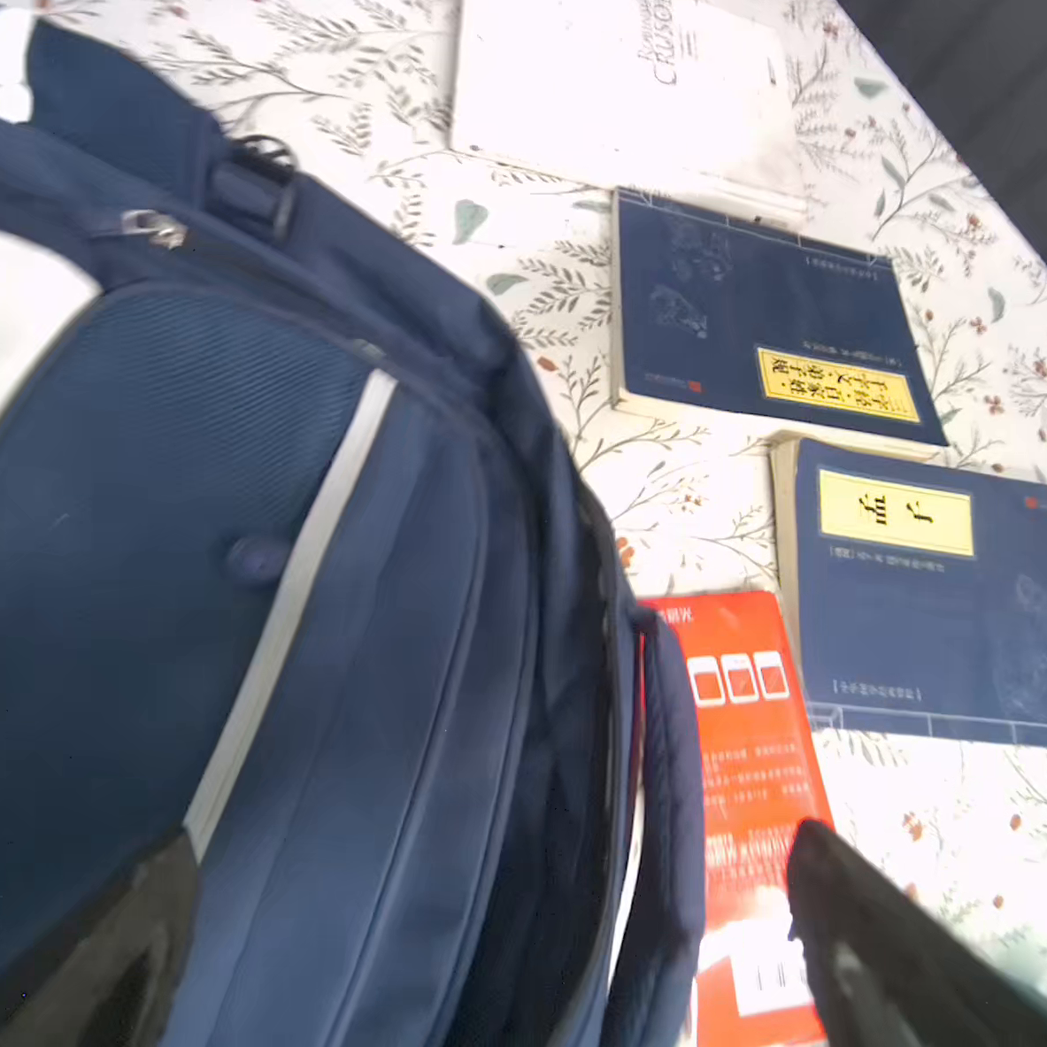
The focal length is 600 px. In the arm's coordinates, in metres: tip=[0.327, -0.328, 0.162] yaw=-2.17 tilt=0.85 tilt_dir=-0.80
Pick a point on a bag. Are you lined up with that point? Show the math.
Bag: at (165, 709)
Where the gripper would land if lowered vertically: (414, 813)
Gap right in the picture: about -0.072 m
Gap up in the picture: about 0.028 m
Picture right, in the arm's axes = (cos(yaw), sin(yaw)) = (cos(-2.17), sin(-2.17)) = (-0.564, -0.826)
Picture up, in the arm's axes = (-sin(yaw), cos(yaw)) = (0.826, -0.564)
Move = gap right * picture right + gap up * picture up = -0.072 * (-0.564, -0.826) + 0.028 * (0.826, -0.564) = (0.064, 0.044) m
New position = tip + move = (0.327, -0.328) + (0.064, 0.044) = (0.391, -0.284) m
Distance to move = sqrt(0.064^2 + 0.044^2) = 0.078 m
Lined up (within 0.02 m)? 0.078 >= 0.02, so no
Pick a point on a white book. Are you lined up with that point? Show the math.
White book: at (620, 86)
Where the gripper would land if lowered vertically: (414, 813)
Gap right in the picture: about 0.111 m
Gap up in the picture: about 0.362 m
Picture right, in the arm's axes = (cos(yaw), sin(yaw)) = (cos(-2.17), sin(-2.17)) = (-0.564, -0.826)
Picture up, in the arm's axes = (-sin(yaw), cos(yaw)) = (0.826, -0.564)
Move = gap right * picture right + gap up * picture up = 0.111 * (-0.564, -0.826) + 0.362 * (0.826, -0.564) = (0.236, -0.296) m
New position = tip + move = (0.327, -0.328) + (0.236, -0.296) = (0.563, -0.624) m
Distance to move = sqrt(0.236^2 + (-0.296)^2) = 0.379 m
Lined up (within 0.02 m)? 0.379 >= 0.02, so no
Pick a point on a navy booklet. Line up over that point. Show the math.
Navy booklet: at (933, 565)
Where the gripper would land if lowered vertically: (414, 813)
Gap right in the picture: about 0.268 m
Gap up in the picture: about 0.099 m
Picture right, in the arm's axes = (cos(yaw), sin(yaw)) = (cos(-2.17), sin(-2.17)) = (-0.564, -0.826)
Picture up, in the arm's axes = (-sin(yaw), cos(yaw)) = (0.826, -0.564)
Move = gap right * picture right + gap up * picture up = 0.268 * (-0.564, -0.826) + 0.099 * (0.826, -0.564) = (-0.069, -0.277) m
New position = tip + move = (0.327, -0.328) + (-0.069, -0.277) = (0.258, -0.605) m
Distance to move = sqrt((-0.069)^2 + (-0.277)^2) = 0.285 m
Lined up already (within 0.02 m)? 0.285 >= 0.02, so no
